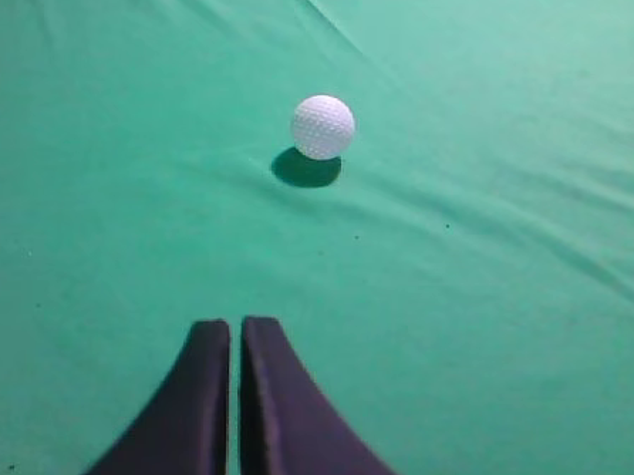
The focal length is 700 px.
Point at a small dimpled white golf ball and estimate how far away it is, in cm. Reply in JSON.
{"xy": [321, 120], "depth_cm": 41.8}
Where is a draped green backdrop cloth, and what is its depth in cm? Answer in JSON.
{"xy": [81, 104], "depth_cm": 49.4}
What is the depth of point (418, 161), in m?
0.443
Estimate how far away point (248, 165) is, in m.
0.441
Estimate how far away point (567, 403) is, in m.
0.314
